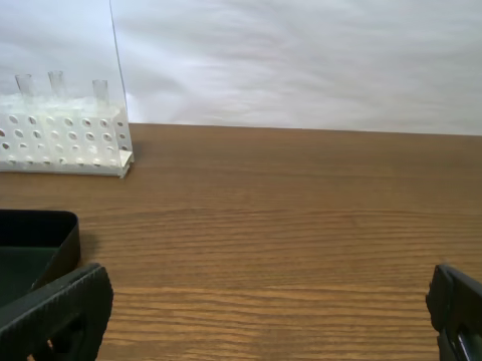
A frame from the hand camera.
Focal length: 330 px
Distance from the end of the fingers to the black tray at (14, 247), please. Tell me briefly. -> The Euclidean distance from the gripper fingertips to the black tray at (14, 247) is 34.6 centimeters.
